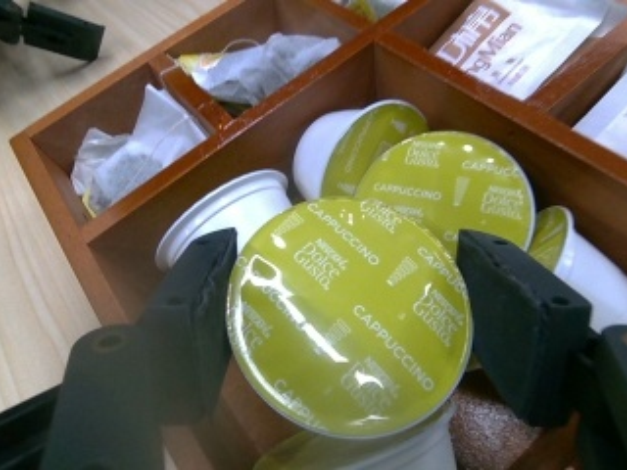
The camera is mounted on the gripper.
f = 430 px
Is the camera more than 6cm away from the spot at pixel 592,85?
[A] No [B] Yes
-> [B] Yes
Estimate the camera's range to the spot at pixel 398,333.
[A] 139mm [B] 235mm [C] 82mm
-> [C] 82mm
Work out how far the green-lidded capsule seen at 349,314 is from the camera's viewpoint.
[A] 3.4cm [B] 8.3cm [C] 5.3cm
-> [B] 8.3cm
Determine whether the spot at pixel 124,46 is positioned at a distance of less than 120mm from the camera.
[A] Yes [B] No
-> [B] No
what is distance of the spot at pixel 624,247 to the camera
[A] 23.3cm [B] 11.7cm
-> [B] 11.7cm
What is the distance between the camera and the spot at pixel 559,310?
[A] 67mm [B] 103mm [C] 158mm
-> [A] 67mm
